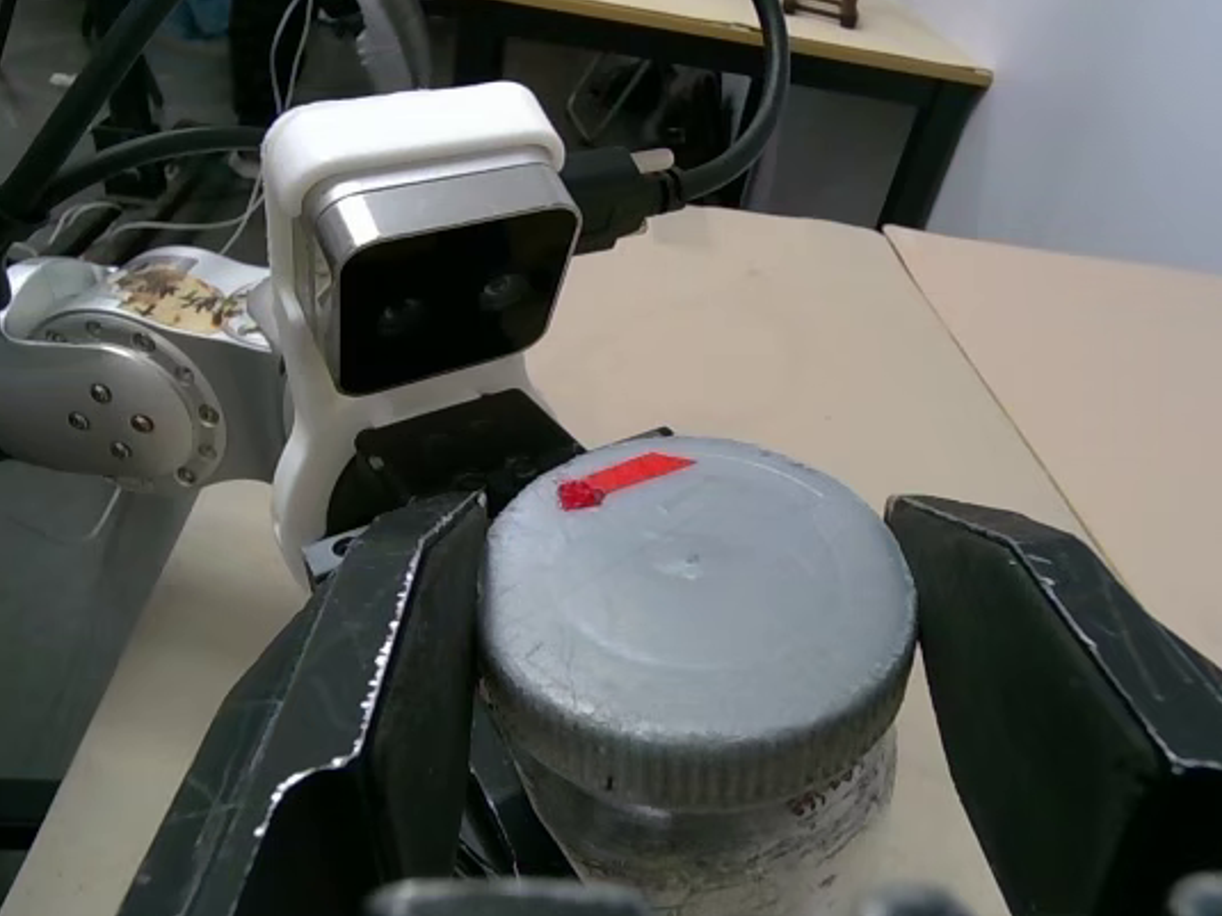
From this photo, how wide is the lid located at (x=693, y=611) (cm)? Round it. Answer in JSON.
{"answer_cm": 4}
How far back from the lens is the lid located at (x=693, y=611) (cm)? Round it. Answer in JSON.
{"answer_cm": 9}
